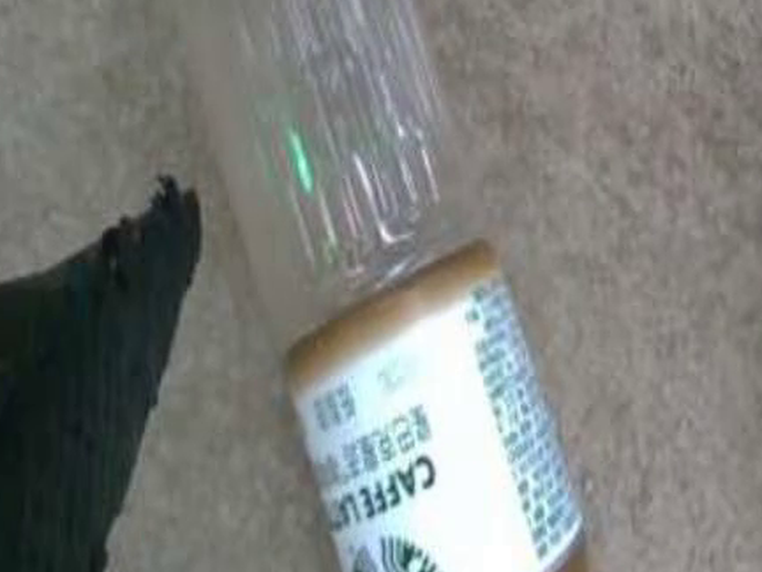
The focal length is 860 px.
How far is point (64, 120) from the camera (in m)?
0.193
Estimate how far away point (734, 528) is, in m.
0.245
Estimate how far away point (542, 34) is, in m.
0.250
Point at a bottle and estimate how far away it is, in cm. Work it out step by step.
Location: (422, 403)
Opposite edges: (288, 351), (506, 285)
Span in pixels = sqrt((506 - 288)^2 + (351 - 285)^2) = 228 px
Real span ≈ 4.7 cm
Depth = focal length * real span / span in pixels = 860 * 4.7 / 228 = 17.7 cm
